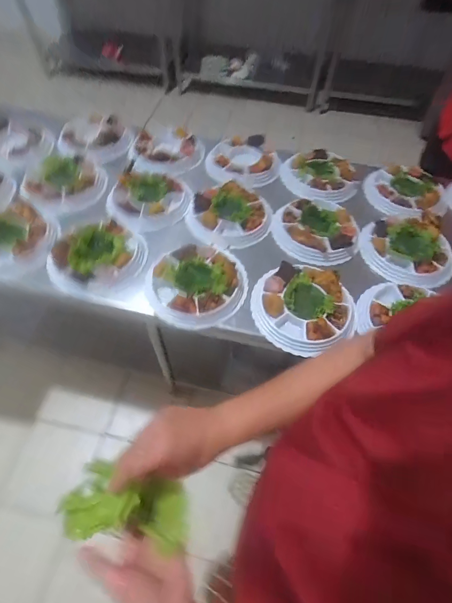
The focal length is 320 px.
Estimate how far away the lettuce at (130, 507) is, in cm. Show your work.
Endpoints: (59, 504), (188, 522)
Physical size ≈ 15.4 cm
Size in the image = √((188 − 59)² + (522 − 504)²) = 130 px
Distance = focal length × physical size ÷ size in the image = 320 × 15.4 ÷ 130 = 37.9 cm
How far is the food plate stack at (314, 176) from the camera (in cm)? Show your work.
Endpoints: (280, 168), (359, 182)
Physical size ≈ 23.9 cm
Size in the image = √((359 − 280)² + (182 − 168)²) = 80 px
Distance = focal length × physical size ÷ size in the image = 320 × 23.9 ÷ 80 = 95.6 cm
